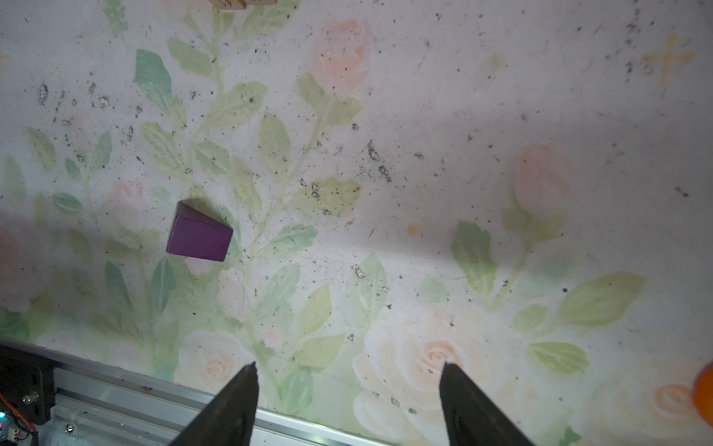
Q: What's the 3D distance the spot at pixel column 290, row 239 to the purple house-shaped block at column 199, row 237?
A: Estimated: 7.2 centimeters.
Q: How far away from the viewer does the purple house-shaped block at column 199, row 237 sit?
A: I'd say 20.0 centimeters.
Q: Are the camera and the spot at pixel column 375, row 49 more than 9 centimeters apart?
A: yes
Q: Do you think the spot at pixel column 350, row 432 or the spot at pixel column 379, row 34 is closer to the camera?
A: The spot at pixel column 379, row 34 is the nearer one.
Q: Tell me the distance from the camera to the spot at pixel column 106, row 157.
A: About 22.8 centimeters.
